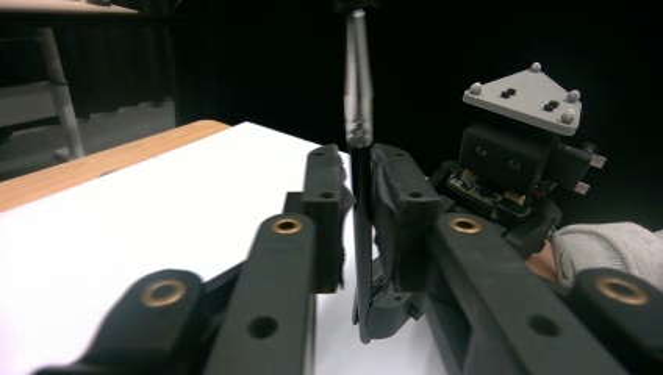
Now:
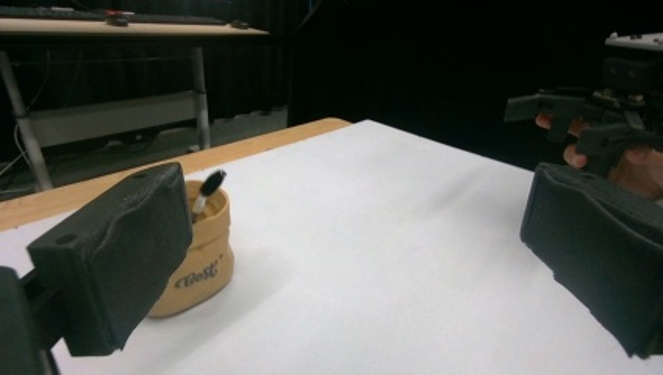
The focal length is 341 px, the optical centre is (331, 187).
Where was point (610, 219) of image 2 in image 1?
on the gripper
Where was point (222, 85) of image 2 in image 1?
[96, 73]
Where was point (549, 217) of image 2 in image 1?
on the gripper
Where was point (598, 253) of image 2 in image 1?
on the gripper
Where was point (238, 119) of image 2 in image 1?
[123, 113]
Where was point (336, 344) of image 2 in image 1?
out of view
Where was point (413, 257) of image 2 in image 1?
hidden
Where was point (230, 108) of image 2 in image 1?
[110, 100]
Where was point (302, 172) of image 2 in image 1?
[140, 209]
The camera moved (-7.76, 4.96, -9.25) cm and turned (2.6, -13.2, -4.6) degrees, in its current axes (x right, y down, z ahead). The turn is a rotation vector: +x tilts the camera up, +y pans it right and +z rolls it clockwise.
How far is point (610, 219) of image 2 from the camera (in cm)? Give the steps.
In image 1: it moves with the camera, so can't triangulate
Depth ≈ 6.5 cm
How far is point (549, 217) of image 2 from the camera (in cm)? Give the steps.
In image 1: it moves with the camera, so can't triangulate
Depth ≈ 7.8 cm
